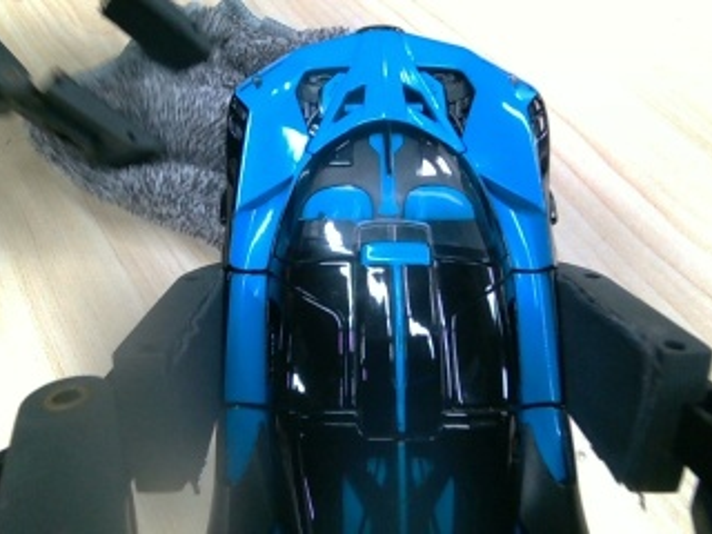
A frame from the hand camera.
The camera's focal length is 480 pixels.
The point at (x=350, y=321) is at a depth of 3.1 in.
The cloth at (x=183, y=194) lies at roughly 7.2 in from the camera.
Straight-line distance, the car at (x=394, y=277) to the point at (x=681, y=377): 1.6 in.
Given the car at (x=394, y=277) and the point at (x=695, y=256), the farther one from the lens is the point at (x=695, y=256).
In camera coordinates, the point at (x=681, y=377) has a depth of 2.5 in.
